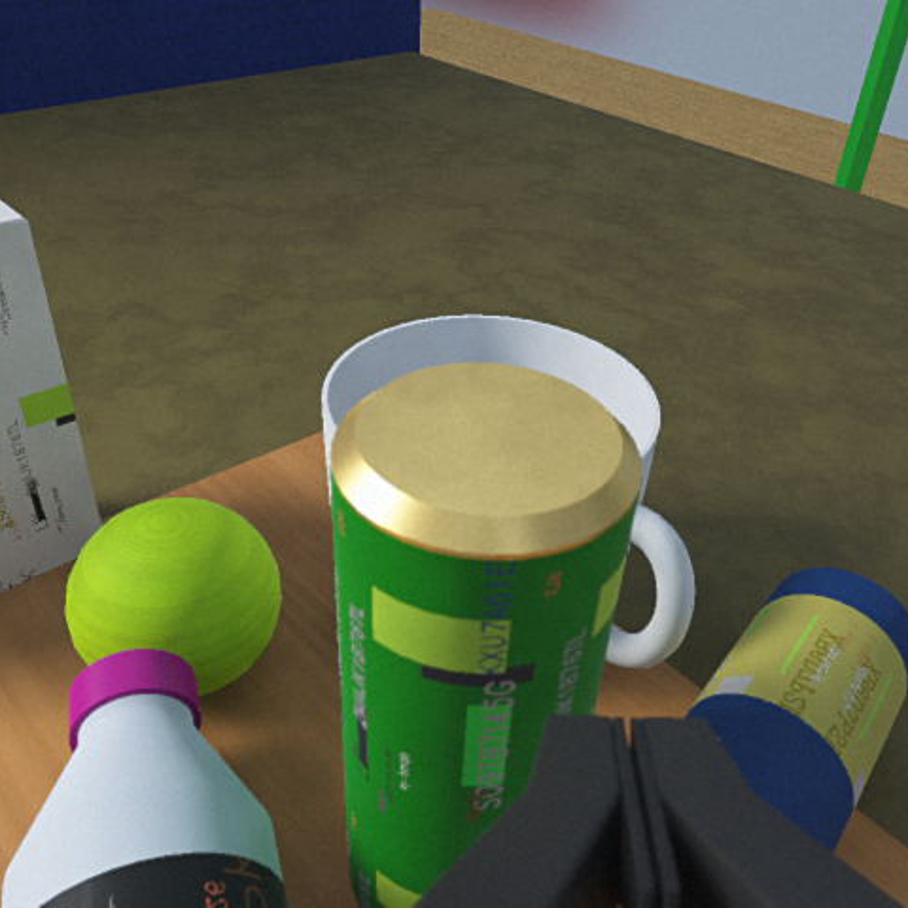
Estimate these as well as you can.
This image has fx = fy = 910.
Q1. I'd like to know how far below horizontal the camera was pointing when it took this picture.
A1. 36°

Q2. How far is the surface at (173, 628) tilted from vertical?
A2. 27°

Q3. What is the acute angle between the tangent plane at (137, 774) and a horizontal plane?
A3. 24°

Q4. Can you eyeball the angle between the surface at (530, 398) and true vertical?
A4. 90°

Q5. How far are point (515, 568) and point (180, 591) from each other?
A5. 131mm

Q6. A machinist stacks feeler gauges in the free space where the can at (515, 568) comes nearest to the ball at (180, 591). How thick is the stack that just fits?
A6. 48mm

